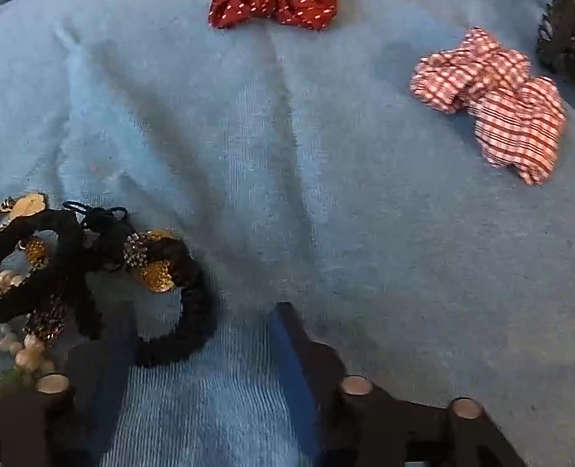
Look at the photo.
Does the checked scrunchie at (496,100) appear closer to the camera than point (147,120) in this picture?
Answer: yep
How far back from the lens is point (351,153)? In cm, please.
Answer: The estimated depth of point (351,153) from the camera is 17.6 centimetres.
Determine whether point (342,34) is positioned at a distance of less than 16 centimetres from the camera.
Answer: nope
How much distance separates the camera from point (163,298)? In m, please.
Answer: Point (163,298) sits 0.142 metres from the camera.
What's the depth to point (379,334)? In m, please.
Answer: Relative to the camera, point (379,334) sits at a depth of 0.132 metres.
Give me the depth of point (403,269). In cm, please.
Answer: In camera coordinates, point (403,269) has a depth of 14.5 centimetres.
